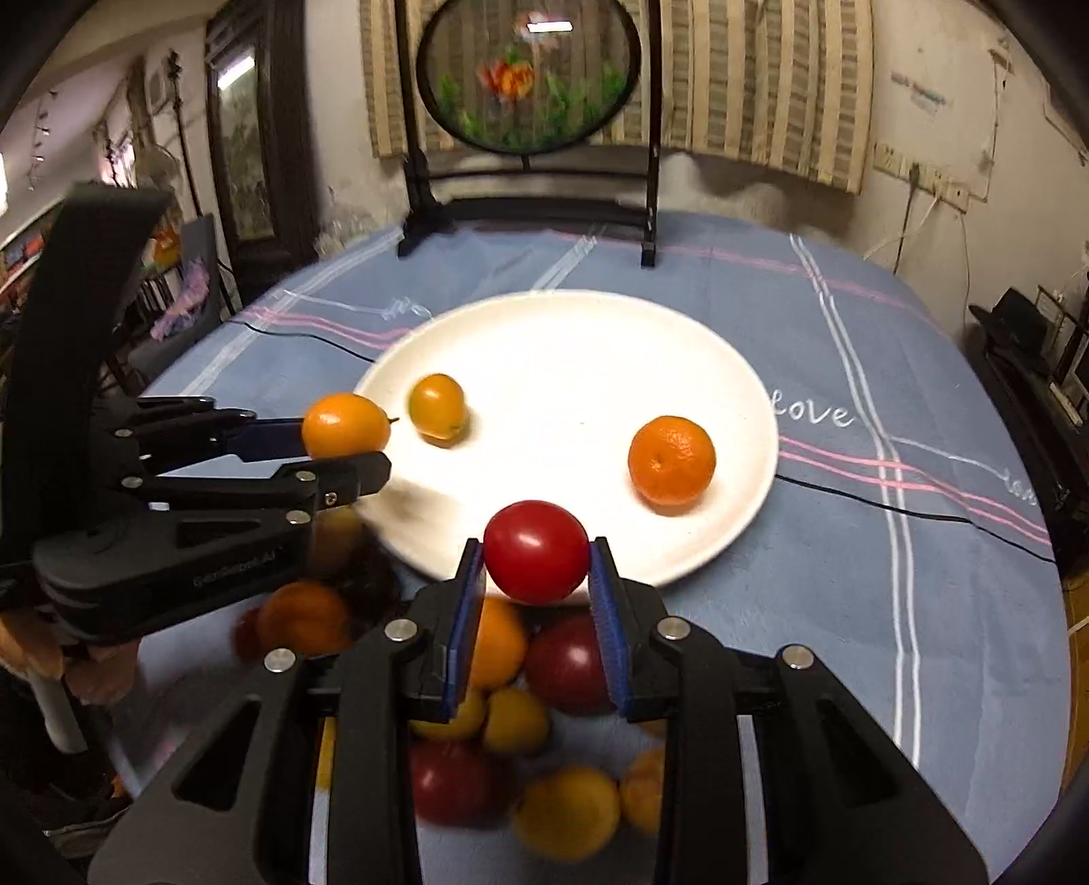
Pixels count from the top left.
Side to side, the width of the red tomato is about 29 mm.
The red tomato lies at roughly 107 mm from the camera.
